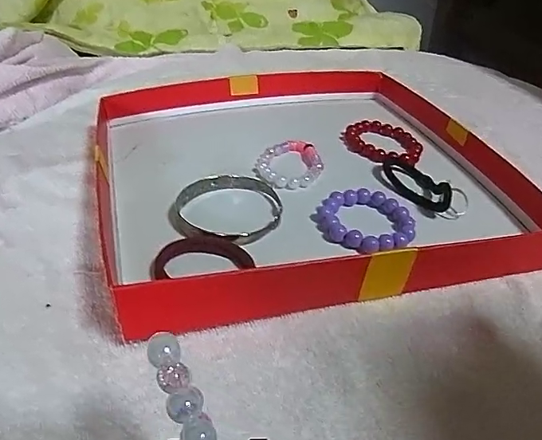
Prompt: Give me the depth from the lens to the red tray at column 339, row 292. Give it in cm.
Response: 22.6 cm

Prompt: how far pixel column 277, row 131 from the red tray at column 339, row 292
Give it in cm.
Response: 19.2 cm

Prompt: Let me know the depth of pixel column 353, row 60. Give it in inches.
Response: 26.0 in

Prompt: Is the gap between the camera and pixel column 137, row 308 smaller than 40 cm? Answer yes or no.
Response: Yes

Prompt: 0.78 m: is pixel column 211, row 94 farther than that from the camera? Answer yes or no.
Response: No

